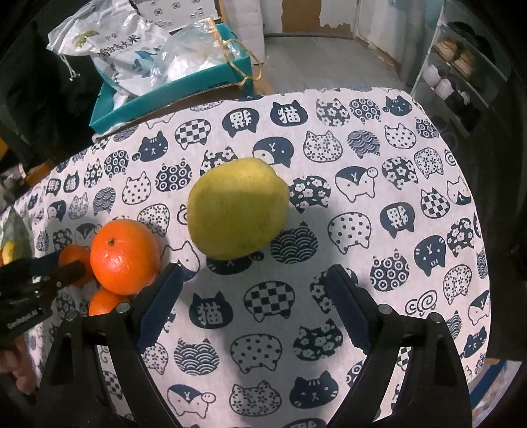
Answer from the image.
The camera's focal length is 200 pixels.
Horizontal move in the image needed to bring the yellow-green fruit at (238,204) to the orange at (125,256): left.
Compared with the teal box at (222,74), the orange at (125,256) sits to the left in the photo.
the depth move for the orange at (125,256) to reach the teal box at (222,74), relative to the camera, is farther
